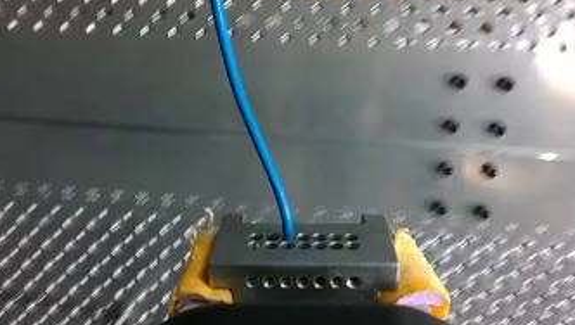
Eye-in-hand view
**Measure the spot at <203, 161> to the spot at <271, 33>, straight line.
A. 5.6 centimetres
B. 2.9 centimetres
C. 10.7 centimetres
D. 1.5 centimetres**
C.

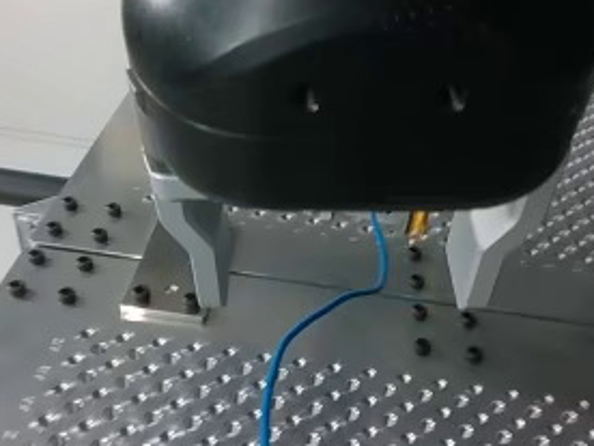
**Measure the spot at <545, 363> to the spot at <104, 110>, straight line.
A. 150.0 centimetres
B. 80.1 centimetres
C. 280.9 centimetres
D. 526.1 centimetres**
A.

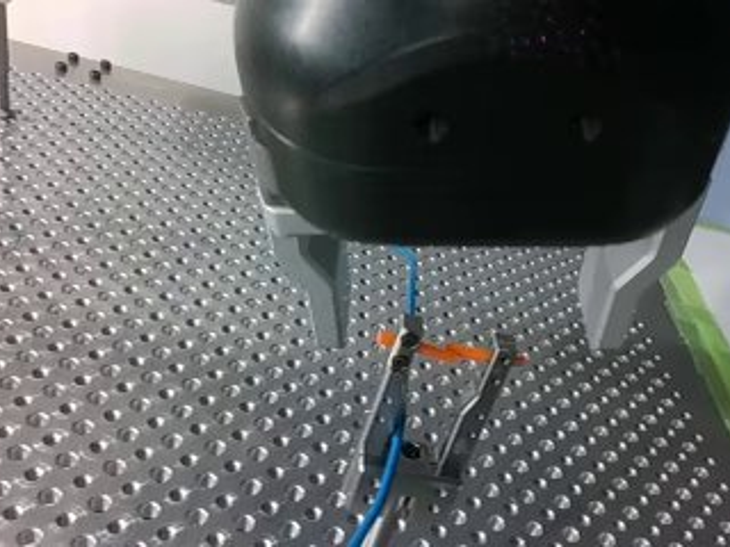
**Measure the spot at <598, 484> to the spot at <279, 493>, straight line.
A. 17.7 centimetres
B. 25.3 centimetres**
A.

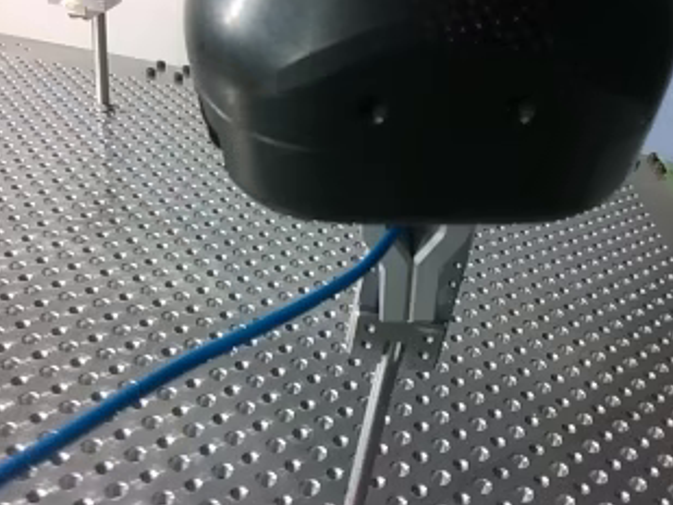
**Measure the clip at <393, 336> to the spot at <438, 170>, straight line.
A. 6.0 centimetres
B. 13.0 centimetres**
B.

